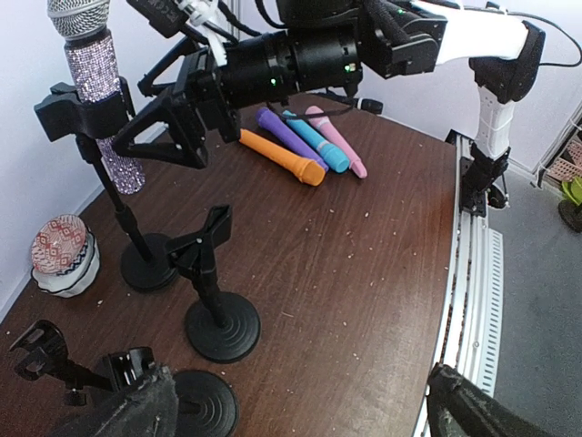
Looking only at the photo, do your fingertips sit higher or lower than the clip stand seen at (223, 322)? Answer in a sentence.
In the photo, the fingertips appear lower than the clip stand seen at (223, 322).

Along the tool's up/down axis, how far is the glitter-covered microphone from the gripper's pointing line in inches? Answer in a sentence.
Seen from the wrist camera, the glitter-covered microphone sits off the gripper axis vertically, at 6.3 inches up.

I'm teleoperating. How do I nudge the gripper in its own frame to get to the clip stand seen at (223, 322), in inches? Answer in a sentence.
Using the gripper's own axes, the move from the fingertips to the clip stand seen at (223, 322) is 4.3 inches left, 7.7 inches down and 9.7 inches forward.

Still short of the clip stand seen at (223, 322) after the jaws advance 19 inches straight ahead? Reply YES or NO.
NO

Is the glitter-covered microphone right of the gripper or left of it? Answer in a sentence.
Aligning the TCP with the glitter-covered microphone requires a shift to the left.

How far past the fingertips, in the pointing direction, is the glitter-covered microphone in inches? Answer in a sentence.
The glitter-covered microphone lies ahead of the gripper tips, along the gripper axis, by 4.9 inches.

